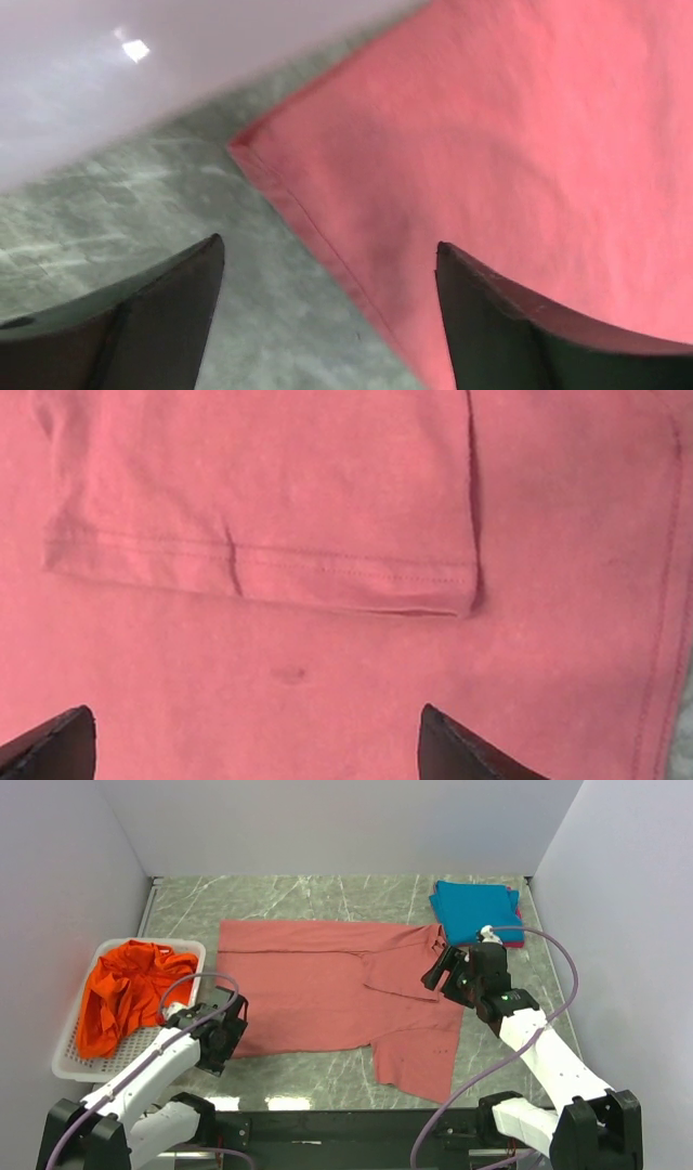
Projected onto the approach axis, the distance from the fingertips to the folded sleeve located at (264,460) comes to 0.145 metres.
